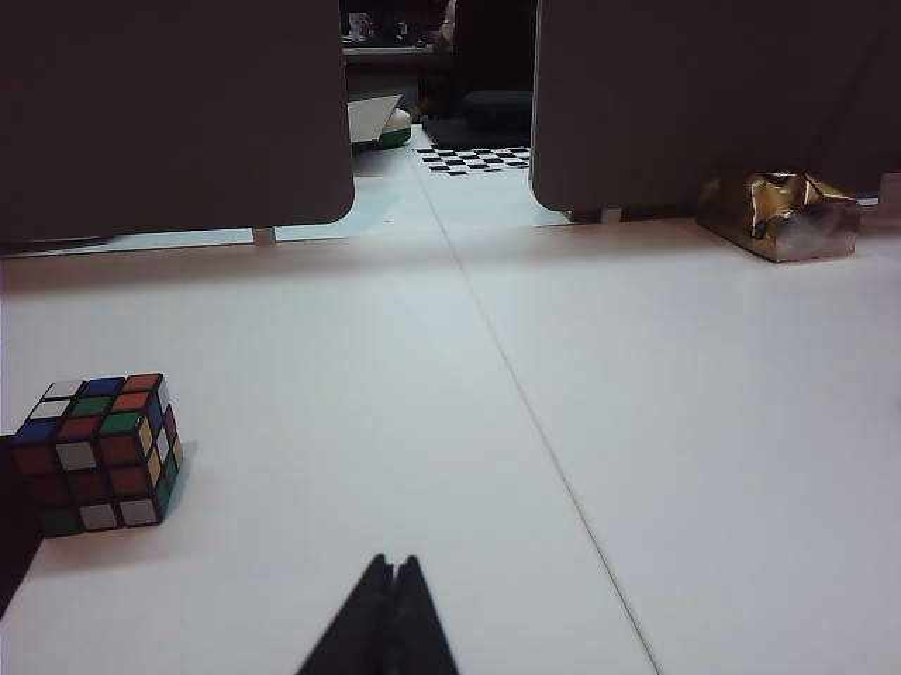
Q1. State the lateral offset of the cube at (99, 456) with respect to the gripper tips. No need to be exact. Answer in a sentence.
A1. Measured sideways from the fingers, the position of the cube at (99, 456) is 164 millimeters left.

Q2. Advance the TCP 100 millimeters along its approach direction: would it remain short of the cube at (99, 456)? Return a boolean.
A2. true

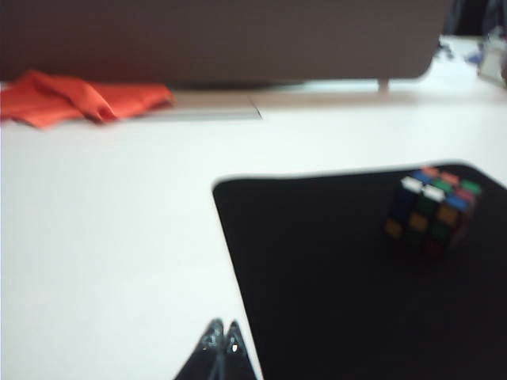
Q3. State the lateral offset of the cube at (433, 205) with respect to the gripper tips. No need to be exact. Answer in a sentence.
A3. Measured sideways from the fingers, the position of the cube at (433, 205) is 158 millimeters right.

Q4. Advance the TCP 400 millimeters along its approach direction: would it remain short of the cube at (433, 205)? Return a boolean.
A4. false

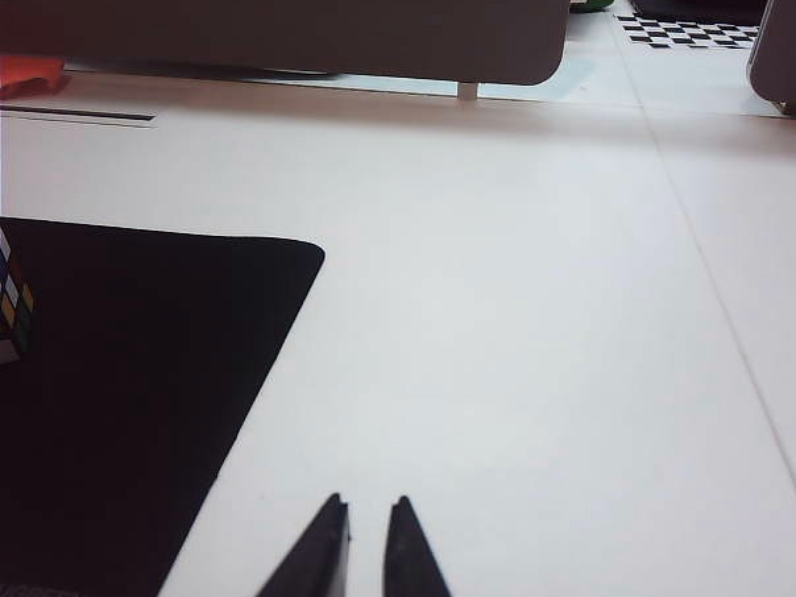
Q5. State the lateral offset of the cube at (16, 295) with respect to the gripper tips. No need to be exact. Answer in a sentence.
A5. Measured sideways from the fingers, the position of the cube at (16, 295) is 228 millimeters left.

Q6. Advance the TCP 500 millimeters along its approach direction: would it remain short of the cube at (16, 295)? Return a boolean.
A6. false

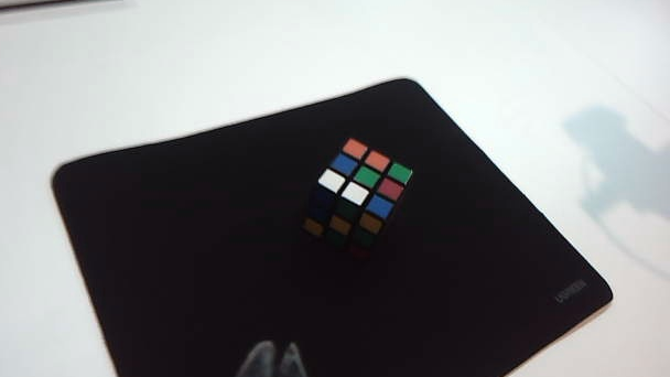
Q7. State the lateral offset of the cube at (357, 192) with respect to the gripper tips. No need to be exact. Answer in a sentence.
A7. Measured sideways from the fingers, the position of the cube at (357, 192) is 29 millimeters right.

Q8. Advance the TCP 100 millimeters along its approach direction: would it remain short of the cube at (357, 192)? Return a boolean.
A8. true

